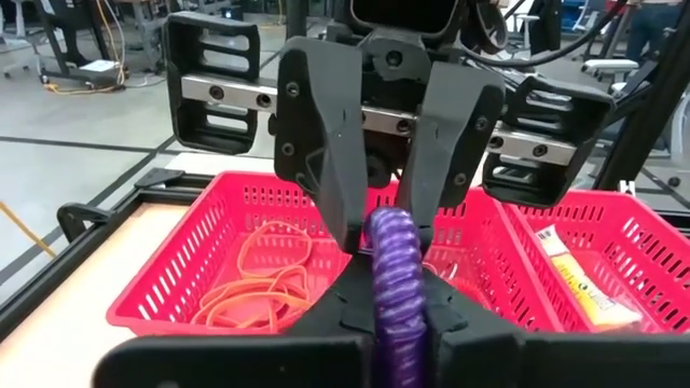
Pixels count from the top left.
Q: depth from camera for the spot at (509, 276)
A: about 22.3 centimeters
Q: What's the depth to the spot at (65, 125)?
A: about 281.1 centimeters
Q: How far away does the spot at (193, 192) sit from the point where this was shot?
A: about 57.2 centimeters
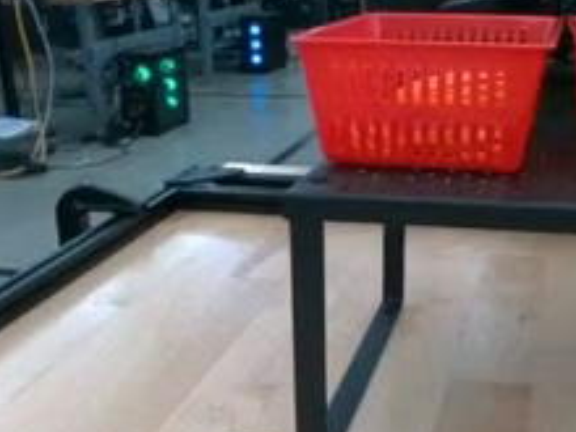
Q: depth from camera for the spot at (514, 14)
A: about 53.0 centimeters
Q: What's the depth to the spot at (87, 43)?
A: about 492.6 centimeters
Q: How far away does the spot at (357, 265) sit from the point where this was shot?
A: about 65.2 centimeters
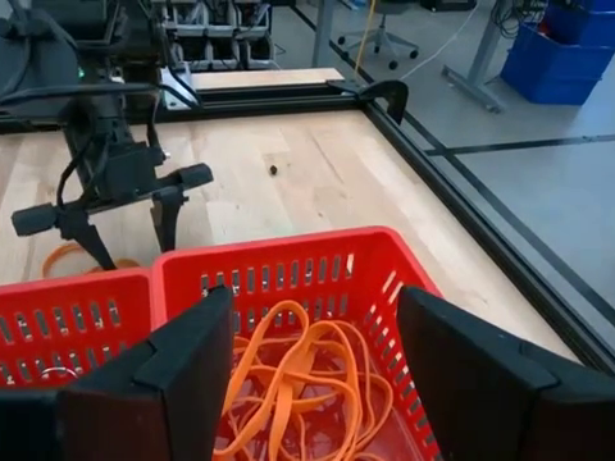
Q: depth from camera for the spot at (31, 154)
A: about 53.0 centimeters
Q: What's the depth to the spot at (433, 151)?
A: about 239.6 centimeters
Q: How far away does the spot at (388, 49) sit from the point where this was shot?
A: about 348.3 centimeters
